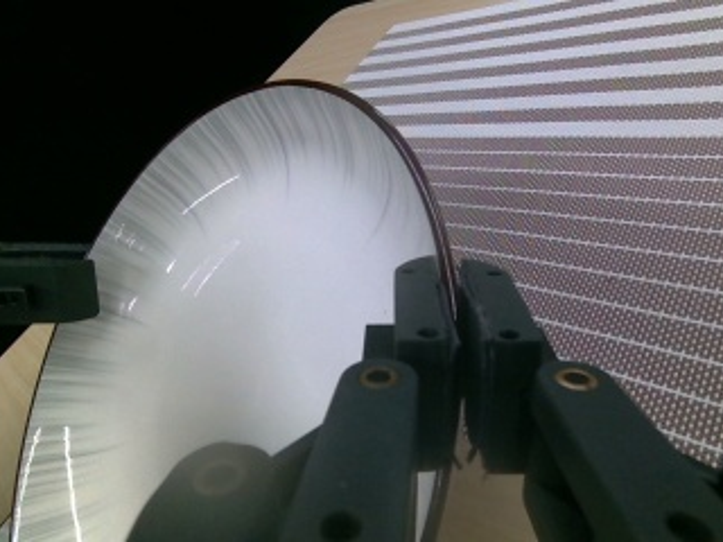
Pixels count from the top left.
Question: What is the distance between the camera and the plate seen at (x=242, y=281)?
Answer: Approximately 0.191 meters

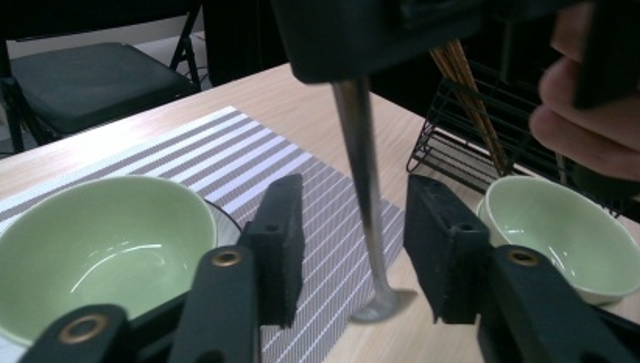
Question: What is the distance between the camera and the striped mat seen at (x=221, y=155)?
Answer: Approximately 0.392 meters

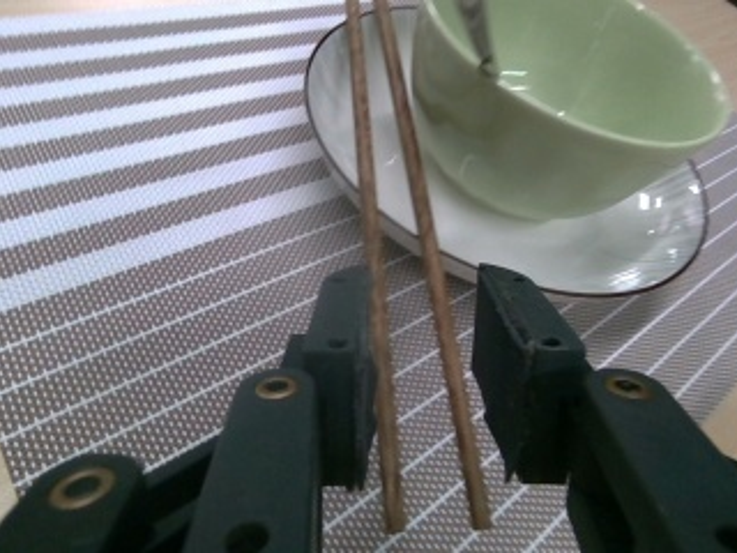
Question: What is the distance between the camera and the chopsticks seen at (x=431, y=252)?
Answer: Approximately 0.150 meters

